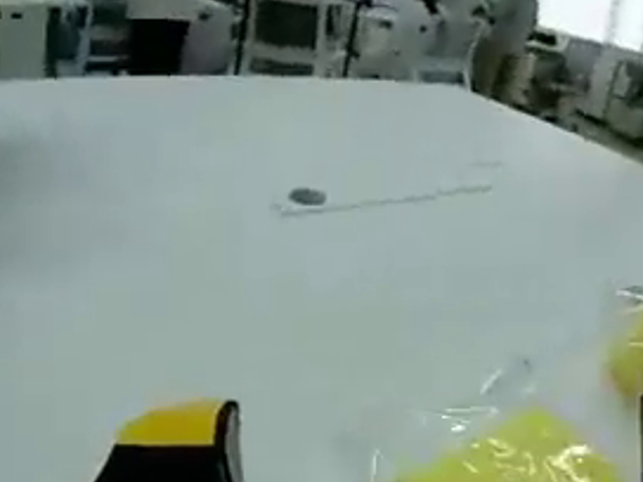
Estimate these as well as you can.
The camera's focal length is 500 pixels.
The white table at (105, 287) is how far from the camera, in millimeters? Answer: About 342 millimeters.
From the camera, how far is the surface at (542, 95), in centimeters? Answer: About 429.3 centimeters.
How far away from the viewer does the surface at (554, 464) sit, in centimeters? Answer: About 19.0 centimeters.
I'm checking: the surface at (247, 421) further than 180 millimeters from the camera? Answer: Yes.
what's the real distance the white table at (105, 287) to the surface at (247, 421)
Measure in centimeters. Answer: About 15.6 centimeters.
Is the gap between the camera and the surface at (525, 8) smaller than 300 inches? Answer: Yes.
